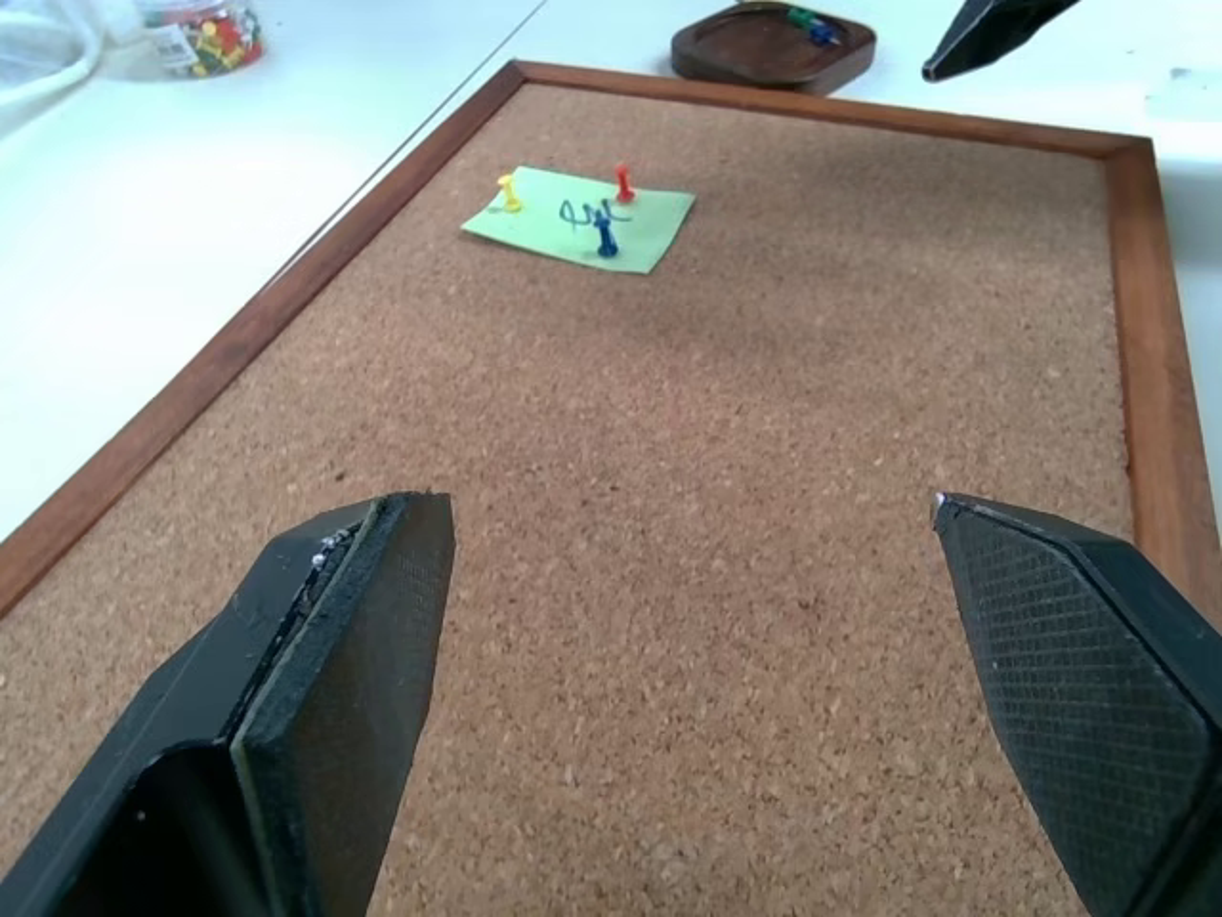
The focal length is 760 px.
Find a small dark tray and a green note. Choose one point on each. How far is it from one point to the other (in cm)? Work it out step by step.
Small dark tray: pixel (749, 46), depth ≈ 38.9 cm
Green note: pixel (554, 224), depth ≈ 29.3 cm
Gap across the image ≈ 15.5 cm
Depth gap = 38.9 - 29.3 = 9.6 cm
Straight-line distance = sqrt(gap across the image^2 + depth gap^2) = sqrt(15.5^2 + 9.6^2) = 18.2 cm
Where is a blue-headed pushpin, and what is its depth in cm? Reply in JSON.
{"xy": [608, 249], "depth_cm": 27.7}
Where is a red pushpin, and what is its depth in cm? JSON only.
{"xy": [625, 195], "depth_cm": 30.1}
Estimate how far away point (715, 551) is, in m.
0.19
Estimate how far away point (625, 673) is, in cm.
17.3
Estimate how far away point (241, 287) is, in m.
0.28
